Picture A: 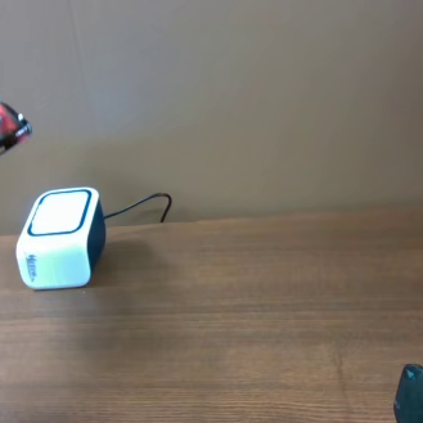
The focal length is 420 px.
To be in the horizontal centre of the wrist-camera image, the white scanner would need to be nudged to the right.
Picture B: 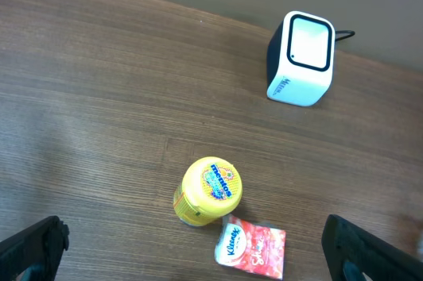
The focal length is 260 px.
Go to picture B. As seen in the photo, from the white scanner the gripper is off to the left.
